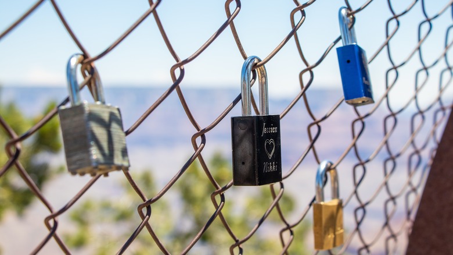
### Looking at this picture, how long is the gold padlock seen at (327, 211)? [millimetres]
68 millimetres end to end.

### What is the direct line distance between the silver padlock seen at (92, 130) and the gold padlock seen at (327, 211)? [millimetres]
~251 millimetres

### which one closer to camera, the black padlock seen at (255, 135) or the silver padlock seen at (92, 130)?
Looks like the silver padlock.

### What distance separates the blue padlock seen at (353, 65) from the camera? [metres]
Looks like 0.531 metres.

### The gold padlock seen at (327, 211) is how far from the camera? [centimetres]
It's roughly 55.3 centimetres from the lens.

